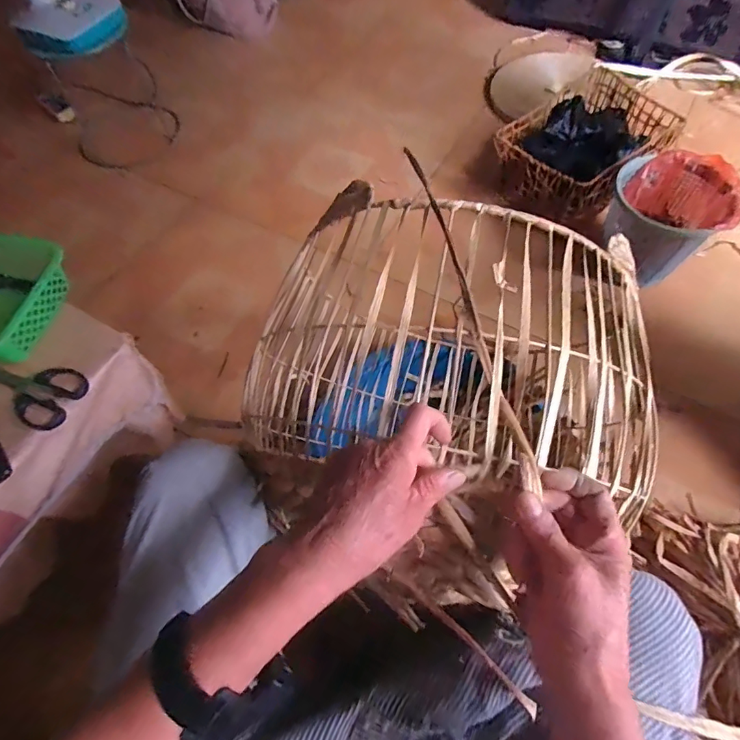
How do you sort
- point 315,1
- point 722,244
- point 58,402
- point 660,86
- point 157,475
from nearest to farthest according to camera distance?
point 157,475 < point 58,402 < point 722,244 < point 660,86 < point 315,1

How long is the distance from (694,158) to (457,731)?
1.187 m

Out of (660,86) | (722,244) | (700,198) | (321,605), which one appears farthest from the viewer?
(660,86)

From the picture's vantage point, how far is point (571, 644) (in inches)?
11.56

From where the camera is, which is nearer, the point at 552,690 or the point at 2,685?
the point at 552,690

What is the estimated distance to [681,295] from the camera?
3.579 feet

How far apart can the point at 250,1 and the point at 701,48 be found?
156.3 cm

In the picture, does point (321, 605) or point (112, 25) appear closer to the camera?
point (321, 605)

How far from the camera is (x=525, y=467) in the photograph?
0.362 metres

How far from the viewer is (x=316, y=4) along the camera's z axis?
1.760m

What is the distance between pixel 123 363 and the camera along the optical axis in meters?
0.602

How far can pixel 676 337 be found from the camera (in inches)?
42.92

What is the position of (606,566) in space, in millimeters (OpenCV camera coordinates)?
(165, 138, 320)

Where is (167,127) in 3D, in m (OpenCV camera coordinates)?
(-0.651, -0.778, 1.468)

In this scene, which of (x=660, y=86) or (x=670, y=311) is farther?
(x=660, y=86)

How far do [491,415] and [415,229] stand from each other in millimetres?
202

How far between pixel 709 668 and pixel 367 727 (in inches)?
26.01

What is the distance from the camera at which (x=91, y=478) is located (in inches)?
25.12

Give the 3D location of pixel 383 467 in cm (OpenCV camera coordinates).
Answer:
(1.0, 7.0, 32.9)

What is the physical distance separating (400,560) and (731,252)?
3.884 ft

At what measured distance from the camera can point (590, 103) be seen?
1254 mm

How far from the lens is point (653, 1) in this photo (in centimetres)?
139.1

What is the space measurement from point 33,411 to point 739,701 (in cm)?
106.3
